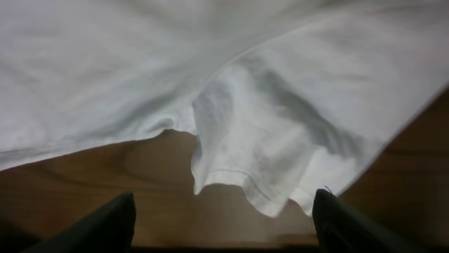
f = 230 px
Teleop question: on the wrist feed, do I drive up or down to aim at the white cloth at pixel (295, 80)? -> Up.
How far is the white cloth beyond where the jaws currently end, along the gripper axis, in meters? A rough figure will do. -> 0.09 meters.
Sideways adjustment for the white cloth, in meters? A rough figure will do. -> 0.05 meters right.
